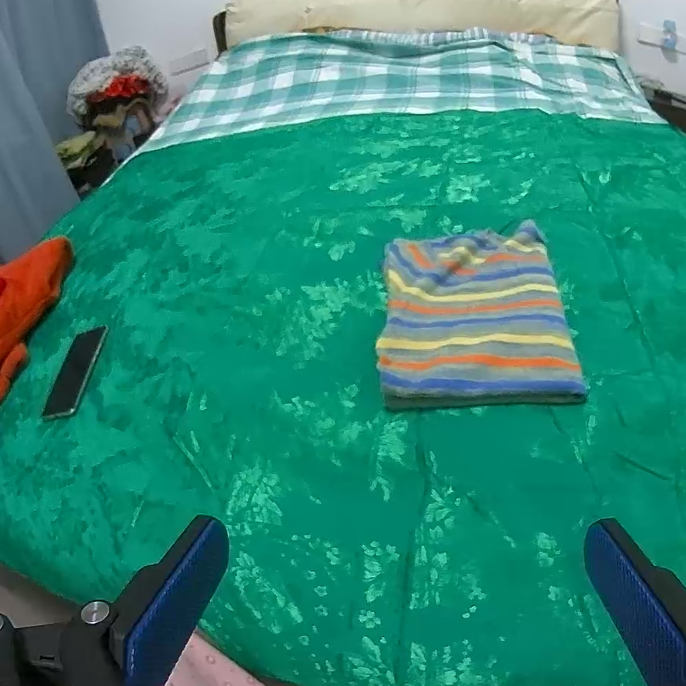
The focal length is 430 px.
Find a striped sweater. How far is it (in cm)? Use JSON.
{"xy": [477, 327], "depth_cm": 42.6}
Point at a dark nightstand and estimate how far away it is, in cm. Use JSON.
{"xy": [681, 111], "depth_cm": 119.2}
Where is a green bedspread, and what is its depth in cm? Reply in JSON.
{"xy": [407, 553], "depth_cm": 30.7}
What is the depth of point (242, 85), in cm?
126.5
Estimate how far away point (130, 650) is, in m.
0.056
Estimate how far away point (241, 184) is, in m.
0.769
